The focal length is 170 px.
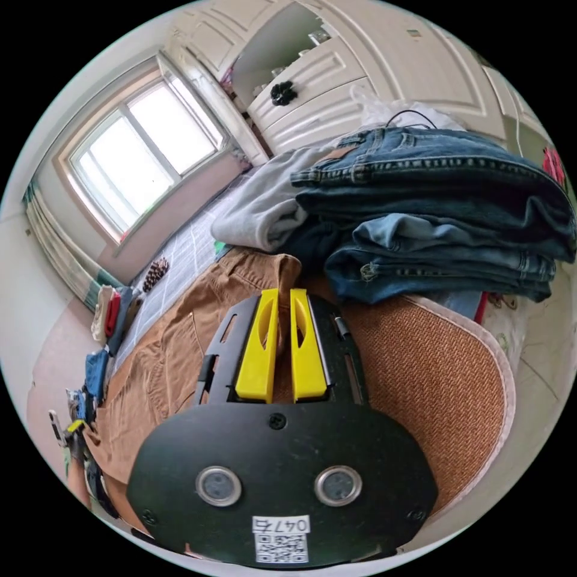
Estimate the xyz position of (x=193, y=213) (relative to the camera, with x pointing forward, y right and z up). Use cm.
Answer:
(215.5, -146.9, 120.4)

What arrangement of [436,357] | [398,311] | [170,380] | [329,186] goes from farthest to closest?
[170,380] > [329,186] > [398,311] > [436,357]

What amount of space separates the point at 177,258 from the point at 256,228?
1.221m

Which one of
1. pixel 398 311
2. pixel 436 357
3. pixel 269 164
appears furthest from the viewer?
pixel 269 164

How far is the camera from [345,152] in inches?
11.84

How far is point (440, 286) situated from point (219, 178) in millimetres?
2934

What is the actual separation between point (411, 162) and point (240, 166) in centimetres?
286.7

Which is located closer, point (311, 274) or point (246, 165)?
point (311, 274)

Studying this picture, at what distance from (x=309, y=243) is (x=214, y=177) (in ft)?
8.914

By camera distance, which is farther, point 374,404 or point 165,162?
point 165,162

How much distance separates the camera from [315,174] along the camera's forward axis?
27.0 cm

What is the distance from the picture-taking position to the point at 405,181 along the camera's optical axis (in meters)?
0.180

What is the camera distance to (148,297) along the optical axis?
3.134 ft

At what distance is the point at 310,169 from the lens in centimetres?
27.5

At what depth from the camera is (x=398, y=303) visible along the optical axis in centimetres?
23.0

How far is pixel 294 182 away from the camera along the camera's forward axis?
31.3 cm

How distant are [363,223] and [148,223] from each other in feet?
9.330

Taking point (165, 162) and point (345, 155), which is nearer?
point (345, 155)

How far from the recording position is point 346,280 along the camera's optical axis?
0.255 meters

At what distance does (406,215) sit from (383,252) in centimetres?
7.0

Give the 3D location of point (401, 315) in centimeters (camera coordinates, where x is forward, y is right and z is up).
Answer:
(22.1, 16.7, -3.5)

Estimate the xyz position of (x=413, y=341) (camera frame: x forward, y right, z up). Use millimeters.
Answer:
(192, 170, -68)

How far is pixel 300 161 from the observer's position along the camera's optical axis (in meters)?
0.394
